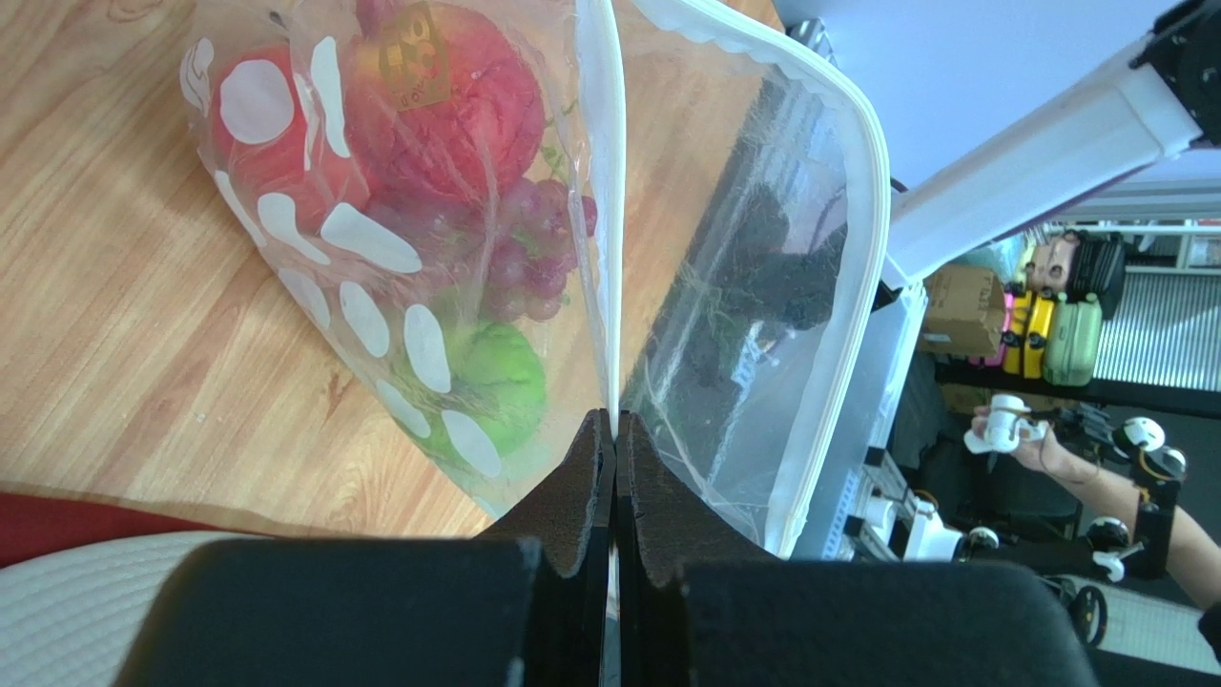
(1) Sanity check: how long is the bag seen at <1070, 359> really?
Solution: 1.7 feet.
